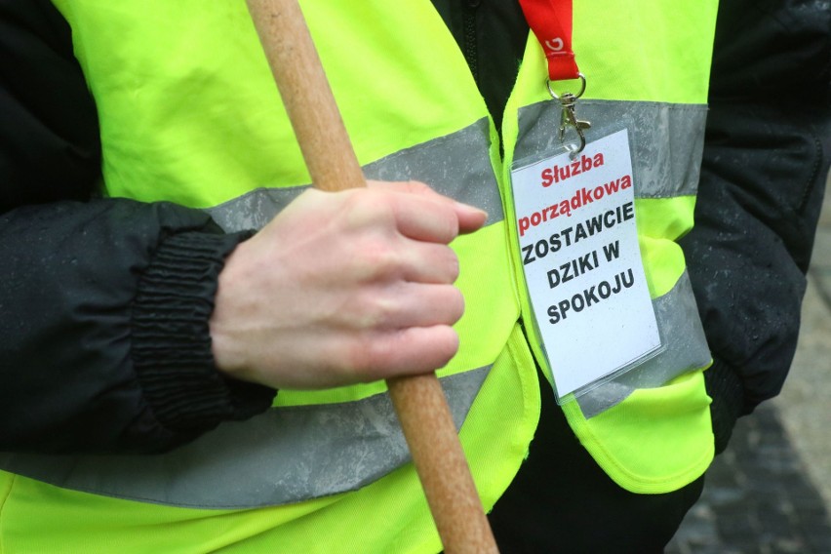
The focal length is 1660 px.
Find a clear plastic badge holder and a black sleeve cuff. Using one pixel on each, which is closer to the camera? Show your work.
Clear plastic badge holder: pixel (584, 263), depth ~ 88.5 cm
Black sleeve cuff: pixel (187, 339), depth ~ 71.9 cm
Comparison: 71.9 < 88.5
Answer: black sleeve cuff
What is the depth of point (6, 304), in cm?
72.8
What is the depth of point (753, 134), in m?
1.053
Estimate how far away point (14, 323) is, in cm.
72.7
